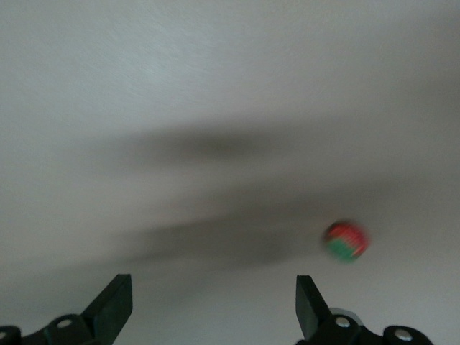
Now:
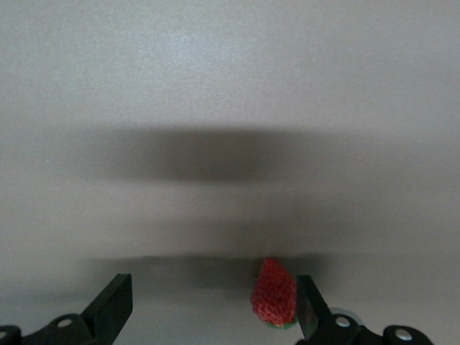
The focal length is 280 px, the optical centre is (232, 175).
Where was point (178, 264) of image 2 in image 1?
[187, 228]
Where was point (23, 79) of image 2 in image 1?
[48, 118]
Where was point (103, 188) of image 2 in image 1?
[121, 183]
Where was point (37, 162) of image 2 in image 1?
[70, 174]
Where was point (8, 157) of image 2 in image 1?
[49, 175]
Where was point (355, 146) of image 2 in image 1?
[295, 113]
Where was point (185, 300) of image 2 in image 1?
[199, 254]
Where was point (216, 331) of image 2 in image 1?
[228, 274]
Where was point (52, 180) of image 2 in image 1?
[83, 186]
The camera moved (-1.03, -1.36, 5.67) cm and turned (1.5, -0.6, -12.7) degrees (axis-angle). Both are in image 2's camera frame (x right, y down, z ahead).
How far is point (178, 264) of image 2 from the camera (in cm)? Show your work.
Match in image 1: (187, 228)
Lens distortion: small
With the camera's turn undone = (187, 228) rotated by (-1.5, 0.6, 12.7) degrees = (178, 225)
Parallax in y = 225 - 264 = -39 px
Pixels from centre = 225 - 175 = 50 px
Depth = (focal length * move down - pixels from centre * move ahead) / parallax = (280 * (-1.36) - 50 * 5.67) / (-39) = (-380.8 - 283.5) / (-39) = -664.3 / (-39) = 17.0 cm
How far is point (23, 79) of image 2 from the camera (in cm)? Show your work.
Match in image 1: (48, 118)
Lens distortion: small
With the camera's turn undone = (48, 118) rotated by (-1.5, 0.6, 12.7) degrees = (69, 88)
Parallax in x = 69 - 23 = 46 px
Pixels from centre = 69 - 232 = -163 px
Depth = (focal length * move right - pixels from centre * move ahead) / parallax = (280 * (-1.03) - (-163) * 5.67) / 46 = (-288.4 - (-924.21)) / 46 = 635.81 / 46 = 13.8 cm
